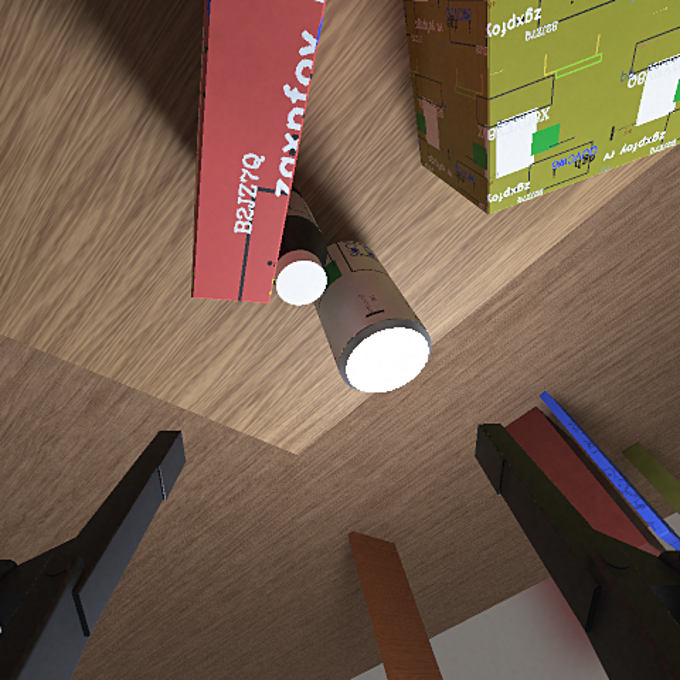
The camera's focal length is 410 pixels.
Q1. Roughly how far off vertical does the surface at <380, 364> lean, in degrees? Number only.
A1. 90

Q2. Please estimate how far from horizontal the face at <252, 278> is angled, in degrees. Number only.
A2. 0

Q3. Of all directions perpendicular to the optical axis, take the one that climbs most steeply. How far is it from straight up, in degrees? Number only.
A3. 48

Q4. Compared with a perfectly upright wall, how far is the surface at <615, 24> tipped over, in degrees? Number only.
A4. 90

